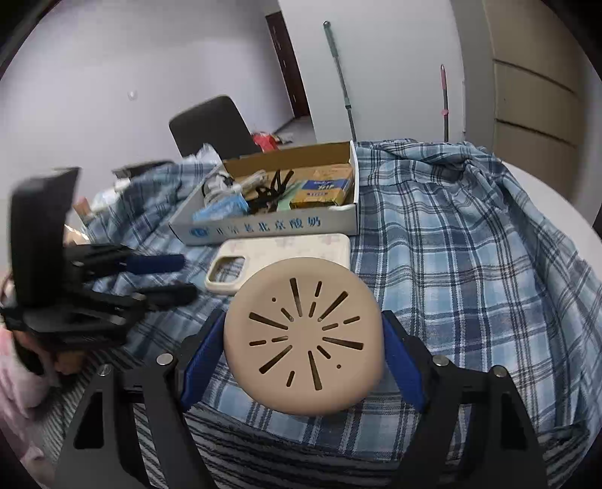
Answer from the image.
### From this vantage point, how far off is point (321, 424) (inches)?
approximately 4.7 inches

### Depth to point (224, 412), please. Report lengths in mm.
approximately 136 millimeters

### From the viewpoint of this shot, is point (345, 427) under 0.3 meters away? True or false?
true

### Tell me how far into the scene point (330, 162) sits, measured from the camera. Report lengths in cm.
approximately 36.0 centimeters

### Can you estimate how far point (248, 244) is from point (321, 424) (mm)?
approximately 192 millimeters

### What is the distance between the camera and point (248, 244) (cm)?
approximately 25.0 centimeters

